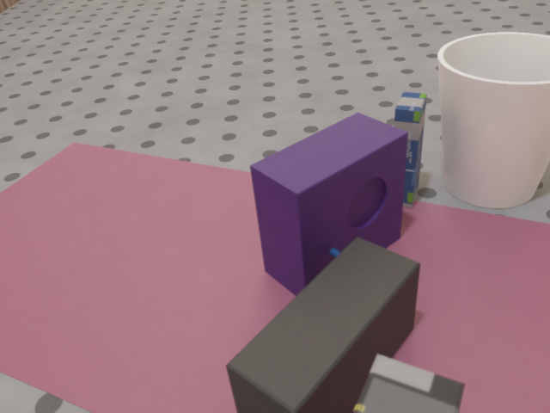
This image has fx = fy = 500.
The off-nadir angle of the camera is 54 deg.
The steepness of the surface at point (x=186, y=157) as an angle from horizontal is 2 deg.
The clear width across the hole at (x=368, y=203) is 31 mm.
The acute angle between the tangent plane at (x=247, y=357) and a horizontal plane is 0 deg.
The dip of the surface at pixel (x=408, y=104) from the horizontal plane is 1 deg.
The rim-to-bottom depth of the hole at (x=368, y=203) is 3 mm.
